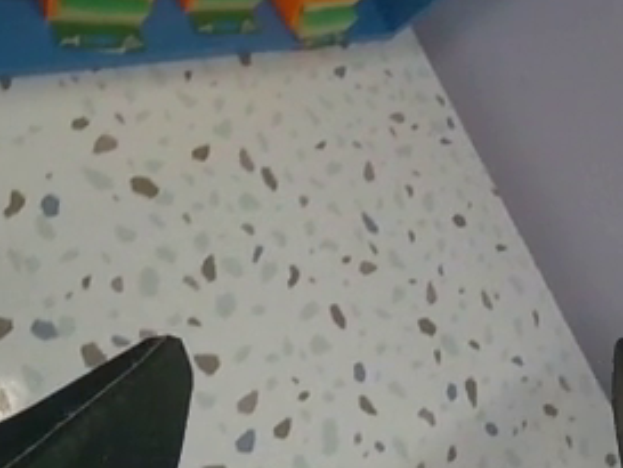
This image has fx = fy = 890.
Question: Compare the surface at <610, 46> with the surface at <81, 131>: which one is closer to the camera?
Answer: the surface at <81, 131>

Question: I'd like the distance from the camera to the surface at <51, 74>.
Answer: 615mm

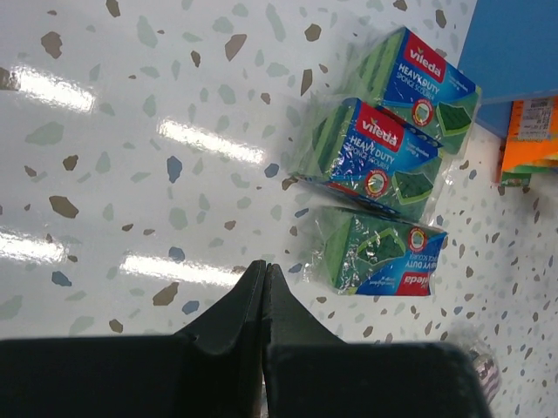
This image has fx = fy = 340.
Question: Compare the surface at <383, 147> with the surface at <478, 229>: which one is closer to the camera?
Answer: the surface at <383, 147>

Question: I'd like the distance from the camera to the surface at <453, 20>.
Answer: 392mm

